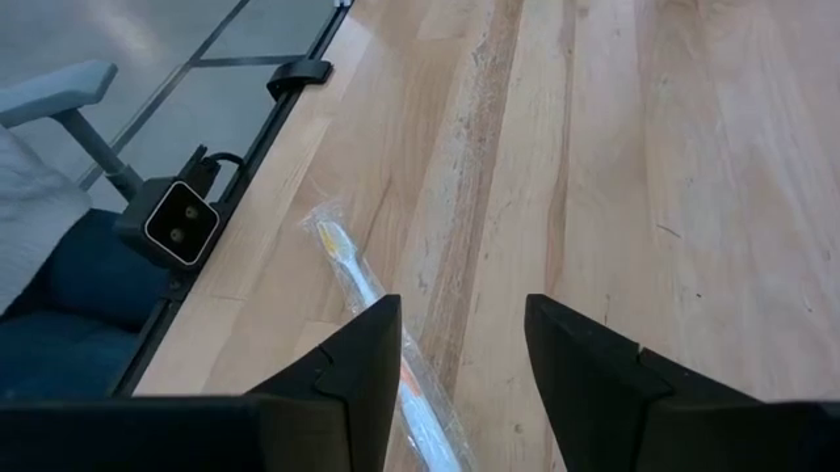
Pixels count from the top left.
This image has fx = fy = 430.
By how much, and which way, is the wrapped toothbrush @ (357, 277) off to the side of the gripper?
Maybe 48 mm left.

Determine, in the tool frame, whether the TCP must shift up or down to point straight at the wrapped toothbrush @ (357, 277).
Go down.

